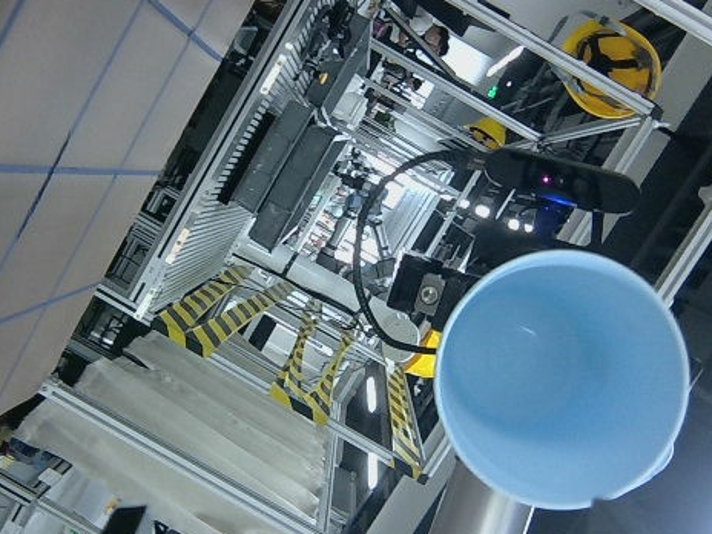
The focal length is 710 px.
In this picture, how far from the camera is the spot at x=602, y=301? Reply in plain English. 0.289 m or so.
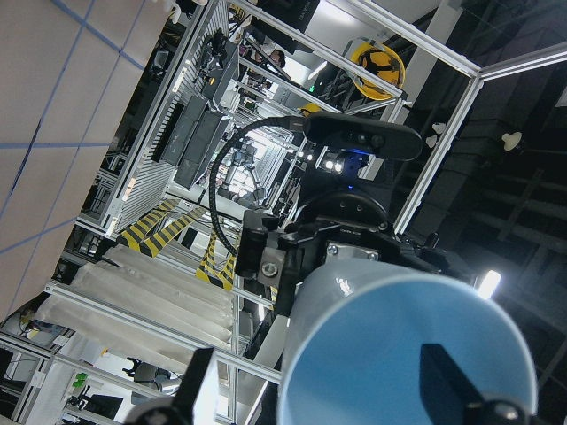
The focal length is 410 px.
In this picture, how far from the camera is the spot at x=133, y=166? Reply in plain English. 1.768 m or so.
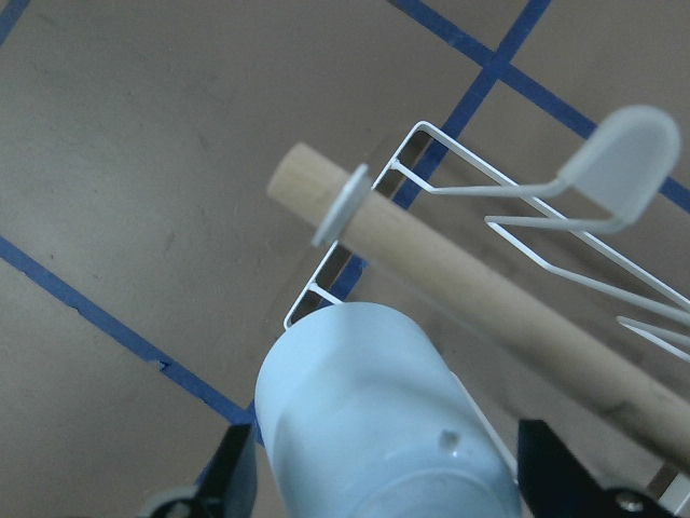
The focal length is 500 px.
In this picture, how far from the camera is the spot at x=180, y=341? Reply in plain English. 0.279 m or so.
